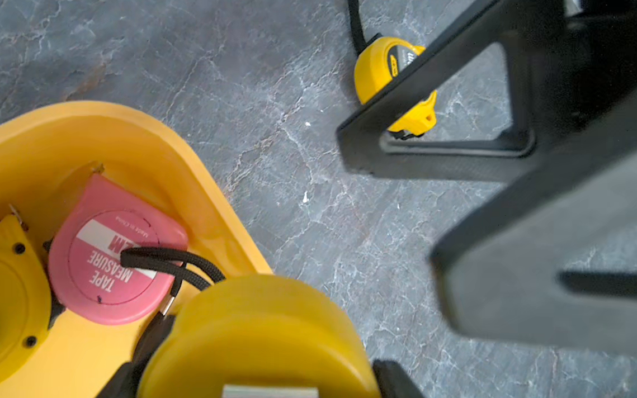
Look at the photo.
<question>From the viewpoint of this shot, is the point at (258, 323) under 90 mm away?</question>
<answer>Yes.</answer>
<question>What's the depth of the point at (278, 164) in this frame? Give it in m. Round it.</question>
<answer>Its depth is about 0.24 m.</answer>
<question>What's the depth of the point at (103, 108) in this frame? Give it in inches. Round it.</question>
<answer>Roughly 5 in from the viewpoint.</answer>
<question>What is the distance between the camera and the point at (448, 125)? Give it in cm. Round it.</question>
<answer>It's about 32 cm away.</answer>
